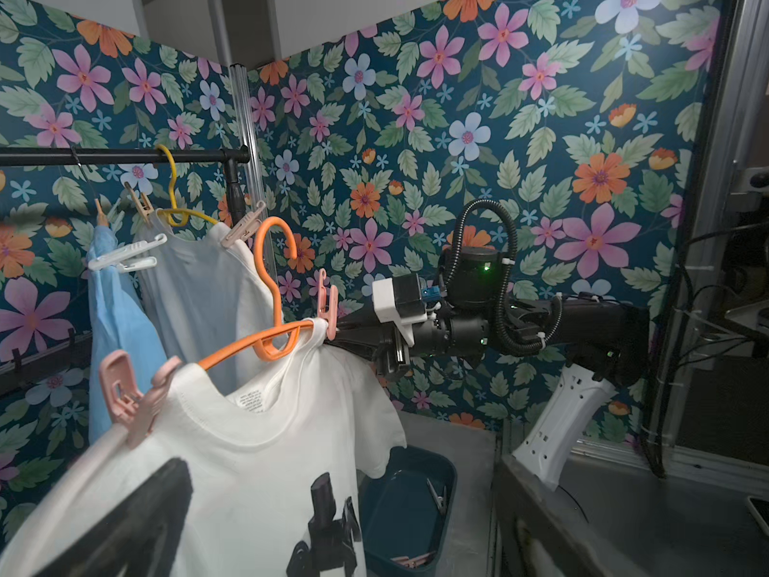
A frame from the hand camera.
To close the sideways distance to the white clothespin @ column 120, row 255, should the arm shift right or left as seen by the wrist camera?
a: right
b: left
b
With columns numbered from the left edge, is the column shift that would bring the white clothespin @ column 120, row 255 to the centre negative or positive?
a: positive
b: negative
a
